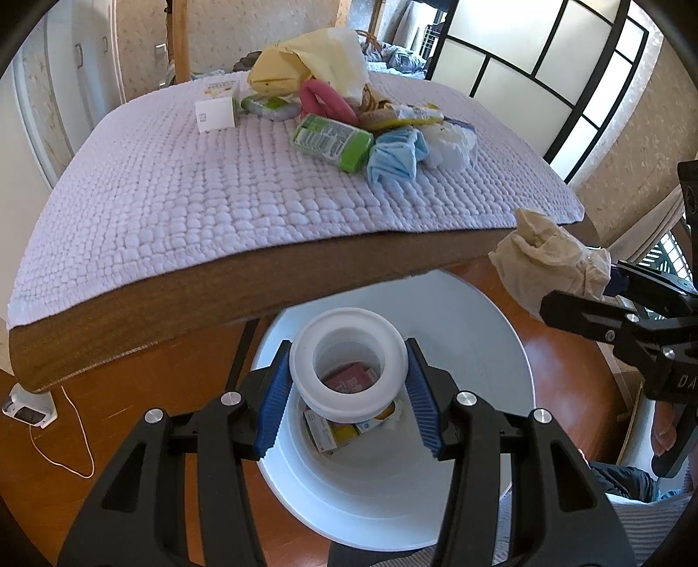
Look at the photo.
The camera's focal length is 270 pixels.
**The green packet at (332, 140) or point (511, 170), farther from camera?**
point (511, 170)

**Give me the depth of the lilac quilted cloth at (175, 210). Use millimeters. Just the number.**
154

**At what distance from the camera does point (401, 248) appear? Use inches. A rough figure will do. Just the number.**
7

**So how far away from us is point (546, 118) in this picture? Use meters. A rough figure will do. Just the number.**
0.76

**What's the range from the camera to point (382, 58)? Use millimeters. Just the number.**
1805

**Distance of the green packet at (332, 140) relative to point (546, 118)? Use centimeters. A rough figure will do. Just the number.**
124

